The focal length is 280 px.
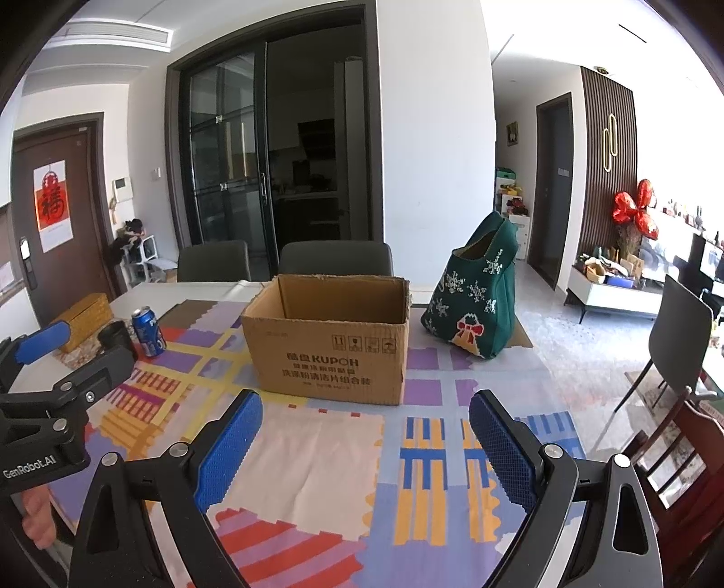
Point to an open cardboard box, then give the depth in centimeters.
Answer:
(331,344), 35.4 centimeters

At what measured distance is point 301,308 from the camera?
19.88 inches

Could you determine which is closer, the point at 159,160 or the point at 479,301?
the point at 479,301

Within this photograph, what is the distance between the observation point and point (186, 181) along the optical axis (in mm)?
1571

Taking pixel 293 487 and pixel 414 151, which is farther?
pixel 414 151

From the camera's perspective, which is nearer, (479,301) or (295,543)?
(295,543)

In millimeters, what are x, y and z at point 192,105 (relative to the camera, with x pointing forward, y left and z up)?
(1288, 1241, 1479)

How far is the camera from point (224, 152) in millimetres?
1480

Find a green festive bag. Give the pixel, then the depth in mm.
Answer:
(475,299), 454 mm

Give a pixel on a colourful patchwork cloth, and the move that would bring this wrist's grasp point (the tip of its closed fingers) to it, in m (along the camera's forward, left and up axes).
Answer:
[317,452], offset (0.204, 0.066, -0.151)

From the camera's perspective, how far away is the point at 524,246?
316.4cm

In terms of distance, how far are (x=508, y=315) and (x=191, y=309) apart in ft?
2.682

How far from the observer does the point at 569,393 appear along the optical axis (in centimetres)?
124.7

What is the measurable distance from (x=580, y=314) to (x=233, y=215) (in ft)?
9.745

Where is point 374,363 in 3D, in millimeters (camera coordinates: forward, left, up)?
(361, -11, -69)

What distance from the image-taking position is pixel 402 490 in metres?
0.281

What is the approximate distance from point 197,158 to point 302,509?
7.067 ft

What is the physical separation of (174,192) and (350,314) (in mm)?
1929

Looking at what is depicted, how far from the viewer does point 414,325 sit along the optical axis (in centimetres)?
60.2

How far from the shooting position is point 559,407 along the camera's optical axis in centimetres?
35.9
